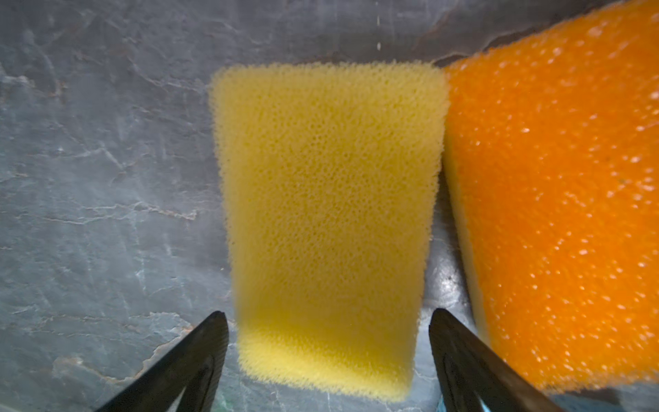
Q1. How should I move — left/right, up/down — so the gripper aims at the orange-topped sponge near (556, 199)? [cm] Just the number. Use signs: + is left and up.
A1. (-6.9, 5.6)

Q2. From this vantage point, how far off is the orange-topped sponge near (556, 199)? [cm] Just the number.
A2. 6.9

